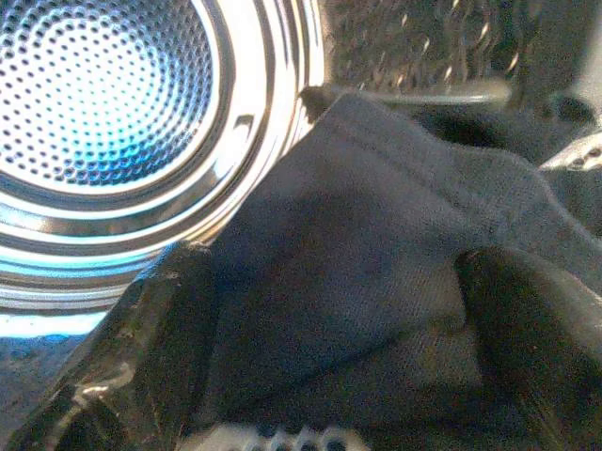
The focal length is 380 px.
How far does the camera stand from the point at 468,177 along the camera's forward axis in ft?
0.321

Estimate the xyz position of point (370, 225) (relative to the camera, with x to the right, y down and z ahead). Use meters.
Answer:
(0.016, 0.000, 0.094)

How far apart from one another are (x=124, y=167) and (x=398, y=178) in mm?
469

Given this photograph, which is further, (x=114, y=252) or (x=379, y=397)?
(x=114, y=252)

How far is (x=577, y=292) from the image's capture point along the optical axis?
0.068 metres

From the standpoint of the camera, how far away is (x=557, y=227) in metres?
0.095

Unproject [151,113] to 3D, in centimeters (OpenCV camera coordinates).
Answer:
(-19.4, -14.2, 48.5)

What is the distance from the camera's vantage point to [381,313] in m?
0.084

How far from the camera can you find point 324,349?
8.2 cm

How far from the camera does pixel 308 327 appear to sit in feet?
0.276

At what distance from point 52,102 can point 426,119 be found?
47.1 centimetres

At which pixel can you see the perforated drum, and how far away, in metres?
[103, 103], 0.460 metres

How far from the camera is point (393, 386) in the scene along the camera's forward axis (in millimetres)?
80

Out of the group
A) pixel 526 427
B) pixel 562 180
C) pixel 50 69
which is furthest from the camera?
pixel 50 69

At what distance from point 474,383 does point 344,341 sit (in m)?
0.028

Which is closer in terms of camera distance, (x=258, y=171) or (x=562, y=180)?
(x=562, y=180)

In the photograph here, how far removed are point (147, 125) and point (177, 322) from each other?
475mm

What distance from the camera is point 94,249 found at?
453mm
